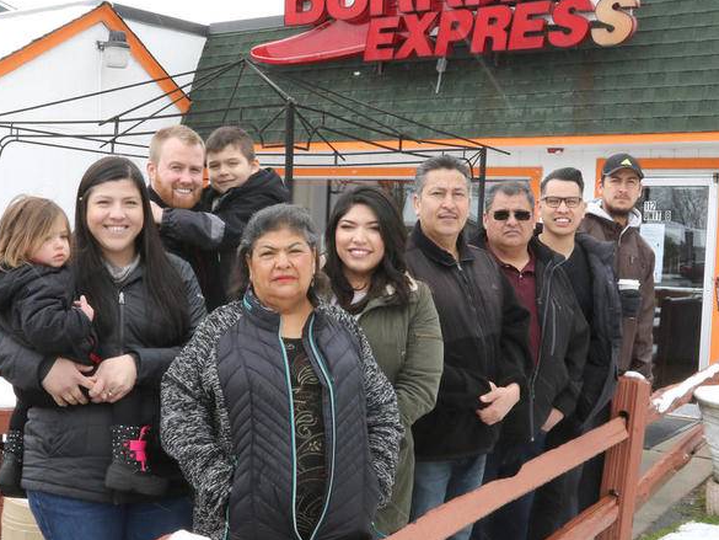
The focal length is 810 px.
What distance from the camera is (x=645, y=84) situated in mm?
7517

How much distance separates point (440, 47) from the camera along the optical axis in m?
8.55

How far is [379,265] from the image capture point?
2554 millimetres

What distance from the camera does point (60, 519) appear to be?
2184 millimetres

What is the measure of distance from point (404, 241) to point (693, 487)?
368 cm

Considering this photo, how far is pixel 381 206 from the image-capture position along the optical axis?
254 centimetres

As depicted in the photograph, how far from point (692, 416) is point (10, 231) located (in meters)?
6.40

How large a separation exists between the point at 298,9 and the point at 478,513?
8403mm

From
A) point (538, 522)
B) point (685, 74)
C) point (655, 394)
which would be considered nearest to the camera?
point (538, 522)

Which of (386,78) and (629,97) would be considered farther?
(386,78)

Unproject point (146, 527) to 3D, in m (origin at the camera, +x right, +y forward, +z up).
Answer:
(-0.59, 2.31, -0.71)

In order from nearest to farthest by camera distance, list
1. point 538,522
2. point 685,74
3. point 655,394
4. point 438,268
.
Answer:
point 438,268, point 538,522, point 655,394, point 685,74

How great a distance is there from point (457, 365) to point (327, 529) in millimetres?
928

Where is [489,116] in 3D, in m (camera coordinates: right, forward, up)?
(1.35, 8.34, 1.59)

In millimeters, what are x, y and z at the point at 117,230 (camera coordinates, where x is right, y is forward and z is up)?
(-676, 2290, 111)

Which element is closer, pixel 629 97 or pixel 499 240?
pixel 499 240

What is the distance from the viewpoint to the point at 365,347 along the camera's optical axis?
2198 millimetres

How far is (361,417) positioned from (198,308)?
0.67 meters

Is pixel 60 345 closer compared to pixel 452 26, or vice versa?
pixel 60 345

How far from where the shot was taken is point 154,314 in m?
2.31

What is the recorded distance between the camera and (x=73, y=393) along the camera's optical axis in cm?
216

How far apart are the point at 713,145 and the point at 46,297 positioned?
21.3 feet

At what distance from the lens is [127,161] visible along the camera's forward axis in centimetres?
234
